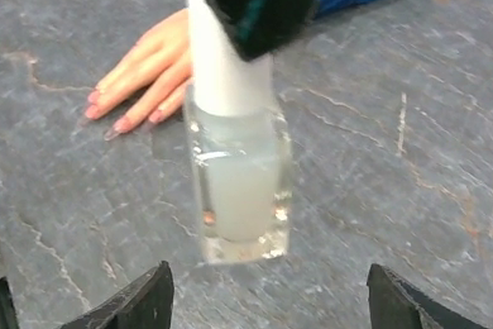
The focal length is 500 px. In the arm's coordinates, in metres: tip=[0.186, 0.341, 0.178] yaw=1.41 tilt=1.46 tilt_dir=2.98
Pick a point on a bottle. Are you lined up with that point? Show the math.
Bottle: pixel (238, 192)
Going straight down, the gripper lands at: (270, 281)
Offset right in the picture ≈ -0.005 m
Offset up in the picture ≈ -0.004 m
Picture right, in the arm's axes = (cos(yaw), sin(yaw)) = (cos(1.41), sin(1.41)) = (0.160, 0.987)
Picture up, in the arm's axes = (-sin(yaw), cos(yaw)) = (-0.987, 0.160)
Move = offset right × picture right + offset up × picture up = -0.005 × (0.160, 0.987) + (-0.004) × (-0.987, 0.160) = (0.003, -0.006) m
New position = tip + move = (0.186, 0.341) + (0.003, -0.006) = (0.189, 0.335) m
Length of the move = √(0.003² + (-0.006)²) = 0.007 m
Lined up (within 0.02 m)? 0.007 < 0.02, so yes
